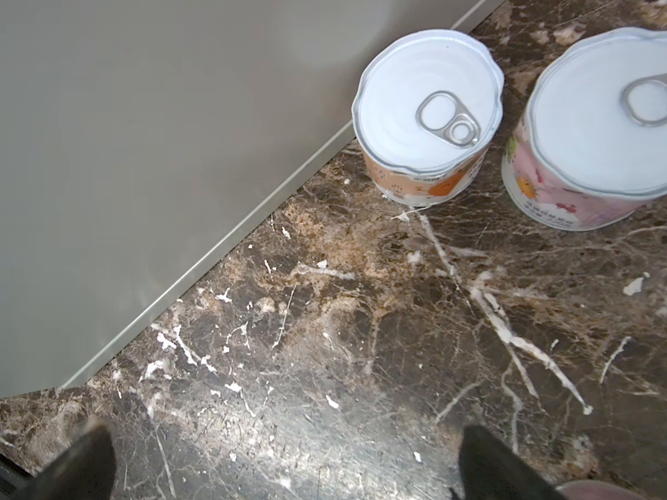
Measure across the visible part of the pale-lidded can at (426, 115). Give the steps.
True size: about 7.3 cm
Edge pixels: (359, 85), (489, 143)
Size in pixels = sqrt((489 - 359)^2 + (143 - 85)^2) = 142 px
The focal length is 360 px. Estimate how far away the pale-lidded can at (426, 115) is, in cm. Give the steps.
Distance = focal length * true size / size in pixels = 360 * 7.3 / 142 = 18.5 cm
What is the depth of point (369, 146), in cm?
19.7
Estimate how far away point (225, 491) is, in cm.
25.4
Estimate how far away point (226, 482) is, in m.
0.255
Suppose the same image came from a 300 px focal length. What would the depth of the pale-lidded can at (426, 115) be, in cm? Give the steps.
Distance = focal length * true size / size in pixels = 300 * 7.3 / 142 = 15.4 cm
